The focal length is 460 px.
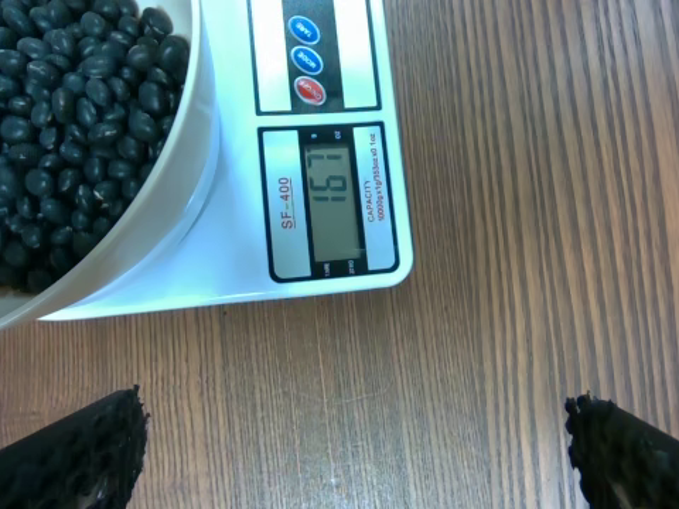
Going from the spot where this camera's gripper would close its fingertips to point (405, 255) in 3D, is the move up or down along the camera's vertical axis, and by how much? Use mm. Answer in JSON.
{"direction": "up", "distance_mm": 34}

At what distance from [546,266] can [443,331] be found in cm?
6.0

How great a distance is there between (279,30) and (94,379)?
0.180m

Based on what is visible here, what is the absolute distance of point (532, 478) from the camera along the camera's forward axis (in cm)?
20.7

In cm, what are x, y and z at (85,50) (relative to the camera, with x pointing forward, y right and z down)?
(16.9, -9.0, -7.3)

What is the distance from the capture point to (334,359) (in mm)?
215

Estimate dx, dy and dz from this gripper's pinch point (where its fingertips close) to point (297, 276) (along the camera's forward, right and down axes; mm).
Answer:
(103, -23, -25)

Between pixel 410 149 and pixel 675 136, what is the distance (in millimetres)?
135

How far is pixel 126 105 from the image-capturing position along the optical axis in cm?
16.7

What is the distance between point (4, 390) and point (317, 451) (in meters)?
0.145

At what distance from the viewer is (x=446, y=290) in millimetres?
216

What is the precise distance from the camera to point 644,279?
0.214 metres

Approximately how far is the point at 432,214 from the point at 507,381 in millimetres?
87

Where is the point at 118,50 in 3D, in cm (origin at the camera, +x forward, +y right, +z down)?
(17.1, -8.0, -7.4)

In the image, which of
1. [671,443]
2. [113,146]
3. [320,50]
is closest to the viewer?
[671,443]

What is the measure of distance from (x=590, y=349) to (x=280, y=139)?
17.5 cm

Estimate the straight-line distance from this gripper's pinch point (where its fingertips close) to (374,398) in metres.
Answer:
0.123

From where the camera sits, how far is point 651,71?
22.3cm

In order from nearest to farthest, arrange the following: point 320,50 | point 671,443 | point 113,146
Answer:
point 671,443
point 113,146
point 320,50

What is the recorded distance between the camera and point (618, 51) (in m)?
0.225

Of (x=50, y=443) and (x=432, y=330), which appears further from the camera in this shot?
(x=432, y=330)

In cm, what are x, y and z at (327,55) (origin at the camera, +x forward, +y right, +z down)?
(21.0, -0.5, -9.0)

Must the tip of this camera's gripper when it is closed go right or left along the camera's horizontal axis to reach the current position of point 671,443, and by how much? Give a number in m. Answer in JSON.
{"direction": "right", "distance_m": 0.048}

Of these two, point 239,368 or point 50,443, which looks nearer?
point 50,443

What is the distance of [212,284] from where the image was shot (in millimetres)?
197

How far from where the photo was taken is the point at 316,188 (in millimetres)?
203

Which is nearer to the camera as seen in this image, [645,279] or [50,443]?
[50,443]
